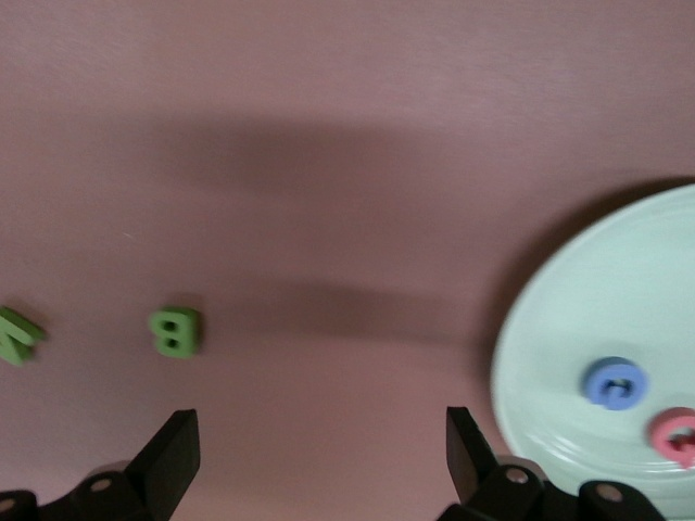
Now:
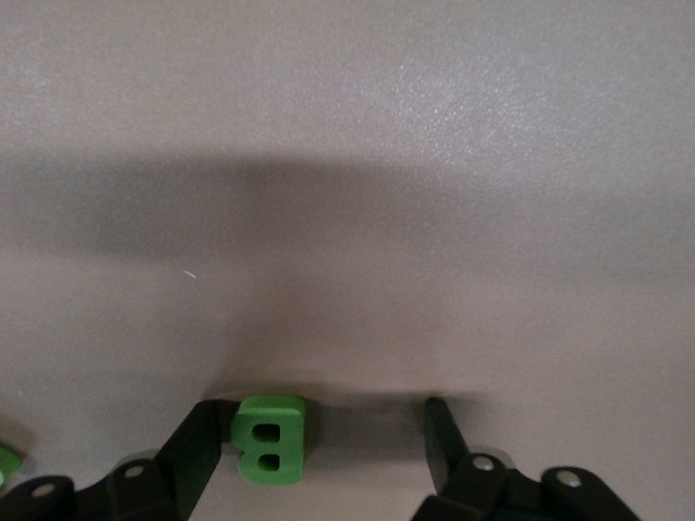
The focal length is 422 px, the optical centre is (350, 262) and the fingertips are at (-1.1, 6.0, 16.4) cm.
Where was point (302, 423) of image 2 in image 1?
[194, 322]
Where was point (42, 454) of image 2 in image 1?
[56, 331]
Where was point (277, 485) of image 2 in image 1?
[179, 358]
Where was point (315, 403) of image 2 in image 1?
[201, 312]
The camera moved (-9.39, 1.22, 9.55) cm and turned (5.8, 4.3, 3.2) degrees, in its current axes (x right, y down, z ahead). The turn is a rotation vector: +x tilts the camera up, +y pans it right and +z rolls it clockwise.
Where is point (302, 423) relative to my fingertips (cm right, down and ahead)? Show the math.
Same point in image 1: (194, 322)
Lens distortion: small
Without the rotation = (194, 322) rotated by (-5.8, -4.3, -3.2) degrees = (158, 379)
Parallax in x = 158 - 302 = -144 px
Pixels from centre = 158 - 350 = -192 px
Depth = (focal length * move right - pixels from centre * move ahead) / parallax = (422 * (-9.39) - (-192) * 9.55) / (-144) = (-3962.58 - (-1833.6)) / (-144) = -2128.98 / (-144) = 14.8 cm
Right of the camera = (x - centre x) * depth / focal length = (302 - 350) * 14.8 / 422 = -1.7 cm
Down from the camera = (y - centre y) * depth / focal length = (423 - 262) * 14.8 / 422 = 5.6 cm
From the fingertips = (right, down, depth) - fingertips = (-1.7, 5.6, 14.8) - (-1.1, 6.0, 16.4) = (-0.6, -0.4, -1.6) cm
Between the fingers? yes
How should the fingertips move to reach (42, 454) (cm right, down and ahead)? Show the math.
Same point in image 1: (56, 331)
Lens distortion: small
Without the rotation = (56, 331) rotated by (-5.8, -4.3, -3.2) degrees = (4, 400)
Parallax in y = 400 - 454 = -54 px
Pixels from centre = 400 - 262 = 138 px
Depth = (focal length * move down - pixels from centre * move ahead) / parallax = (422 * 1.22 - 138 * 9.55) / (-54) = (514.84 - 1317.9) / (-54) = -803.06 / (-54) = 14.9 cm
Right of the camera: about -11.0 cm
Down from the camera: about 6.9 cm
From the fingertips = (right, down, depth) - fingertips = (-11.0, 6.9, 14.9) - (-1.1, 6.0, 16.4) = (-9.9, 0.9, -1.5) cm
Between the fingers? no
